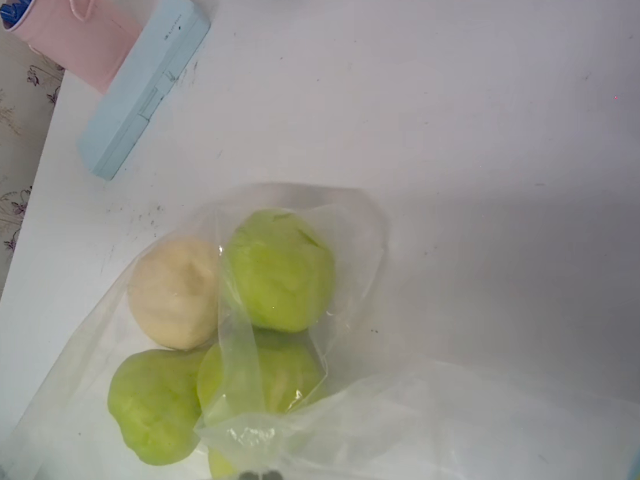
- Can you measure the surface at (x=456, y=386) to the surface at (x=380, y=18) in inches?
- 9.3 in
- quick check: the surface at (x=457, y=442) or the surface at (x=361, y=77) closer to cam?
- the surface at (x=457, y=442)
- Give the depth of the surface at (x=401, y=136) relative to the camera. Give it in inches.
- 10.5 in
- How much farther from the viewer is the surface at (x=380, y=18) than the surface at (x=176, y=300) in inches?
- 2.7 in
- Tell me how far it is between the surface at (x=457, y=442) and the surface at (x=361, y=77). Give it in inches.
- 8.9 in
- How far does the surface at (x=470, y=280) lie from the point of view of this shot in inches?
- 8.9 in
